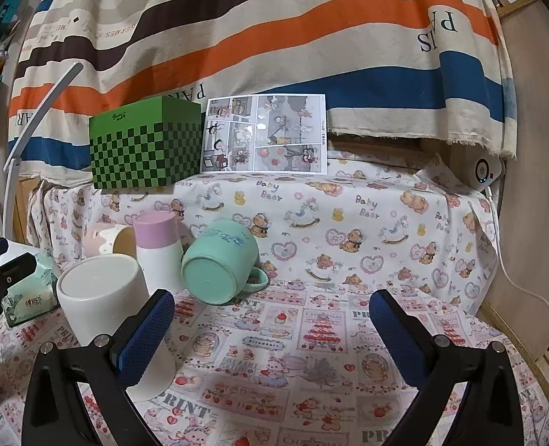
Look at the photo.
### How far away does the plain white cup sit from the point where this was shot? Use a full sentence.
From the viewpoint of this photo, the plain white cup is 11.1 centimetres away.

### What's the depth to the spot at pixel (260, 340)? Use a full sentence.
The spot at pixel (260, 340) appears at a camera distance of 22.8 centimetres.

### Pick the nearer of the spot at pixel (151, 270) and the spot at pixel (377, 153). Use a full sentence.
Out of the spot at pixel (151, 270) and the spot at pixel (377, 153), closest to the camera is the spot at pixel (151, 270).

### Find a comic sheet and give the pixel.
(265, 135)

